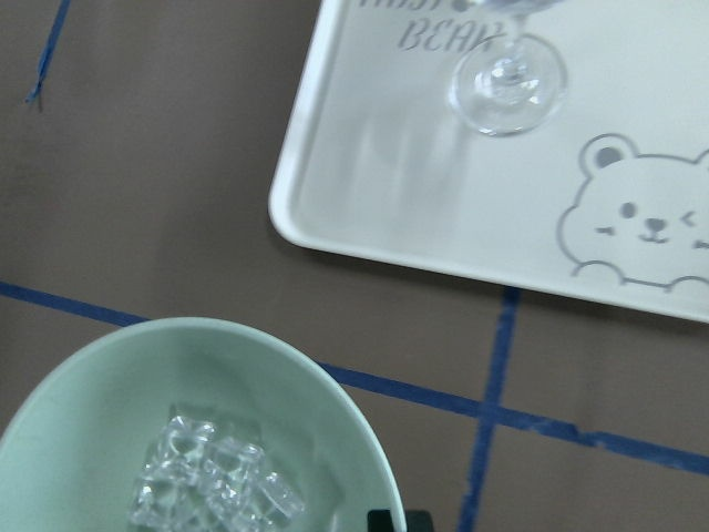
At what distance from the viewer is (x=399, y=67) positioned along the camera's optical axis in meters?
0.35

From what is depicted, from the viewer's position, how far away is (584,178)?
0.31 meters

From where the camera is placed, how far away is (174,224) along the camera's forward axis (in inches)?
14.71

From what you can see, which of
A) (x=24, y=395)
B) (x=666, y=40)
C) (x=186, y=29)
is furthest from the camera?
(x=186, y=29)

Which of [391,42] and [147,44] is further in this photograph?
[147,44]

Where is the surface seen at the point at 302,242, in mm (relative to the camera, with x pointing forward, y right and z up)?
(339, -35, 15)

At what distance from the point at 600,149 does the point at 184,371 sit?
0.885ft

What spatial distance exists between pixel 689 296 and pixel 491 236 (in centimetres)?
11.3

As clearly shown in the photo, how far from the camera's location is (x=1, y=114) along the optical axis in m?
0.43

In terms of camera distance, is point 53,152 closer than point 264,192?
No

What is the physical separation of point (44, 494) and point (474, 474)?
21.8 centimetres

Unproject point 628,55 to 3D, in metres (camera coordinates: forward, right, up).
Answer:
(0.320, 0.171, 0.131)

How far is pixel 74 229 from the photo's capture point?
1.288 ft

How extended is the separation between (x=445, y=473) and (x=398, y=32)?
29.2cm

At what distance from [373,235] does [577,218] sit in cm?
12.5

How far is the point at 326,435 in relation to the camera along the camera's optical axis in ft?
0.62

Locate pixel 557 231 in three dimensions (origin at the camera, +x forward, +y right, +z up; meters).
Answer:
(0.309, 0.122, 0.020)

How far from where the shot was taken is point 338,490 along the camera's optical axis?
189mm

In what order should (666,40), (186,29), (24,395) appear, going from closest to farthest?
(666,40) < (24,395) < (186,29)

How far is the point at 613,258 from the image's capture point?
0.30m

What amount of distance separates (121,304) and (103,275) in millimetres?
28

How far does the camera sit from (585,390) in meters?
0.29

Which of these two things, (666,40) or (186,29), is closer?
(666,40)
